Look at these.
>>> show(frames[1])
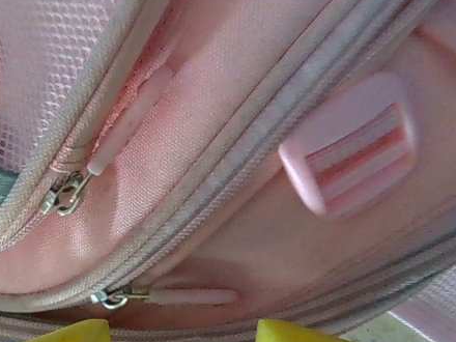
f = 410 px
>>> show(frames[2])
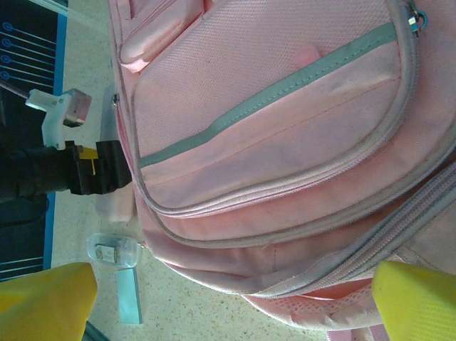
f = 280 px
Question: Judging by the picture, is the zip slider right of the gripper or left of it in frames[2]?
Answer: Right

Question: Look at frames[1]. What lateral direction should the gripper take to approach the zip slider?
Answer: Left

